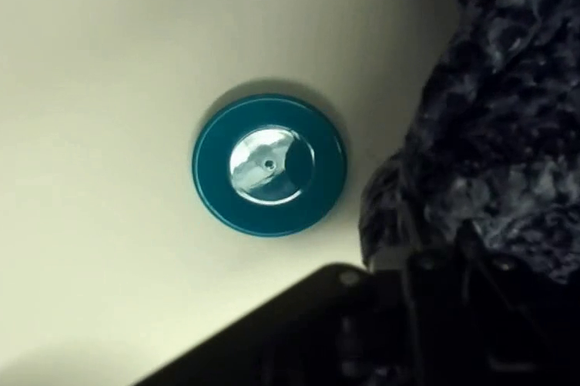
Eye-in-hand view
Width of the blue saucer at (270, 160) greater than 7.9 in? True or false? false
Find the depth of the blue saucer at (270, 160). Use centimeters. 37 cm
